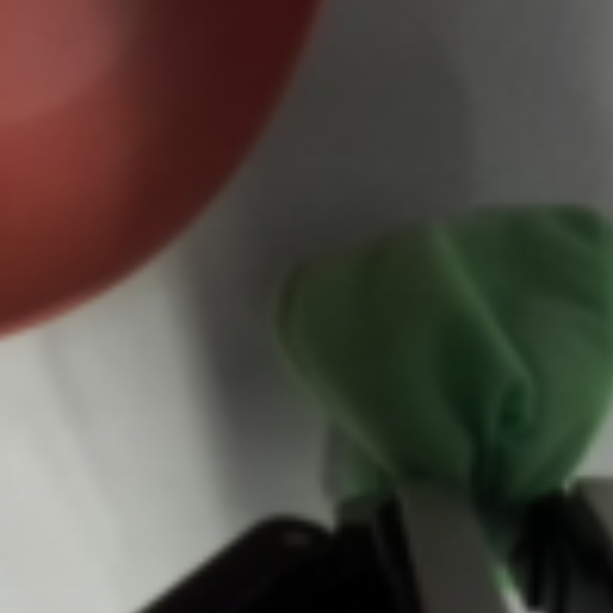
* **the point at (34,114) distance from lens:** 173 millimetres
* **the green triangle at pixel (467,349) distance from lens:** 126 millimetres
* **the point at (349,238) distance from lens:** 181 millimetres
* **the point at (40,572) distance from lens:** 202 millimetres
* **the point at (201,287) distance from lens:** 185 millimetres
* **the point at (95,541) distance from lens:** 199 millimetres
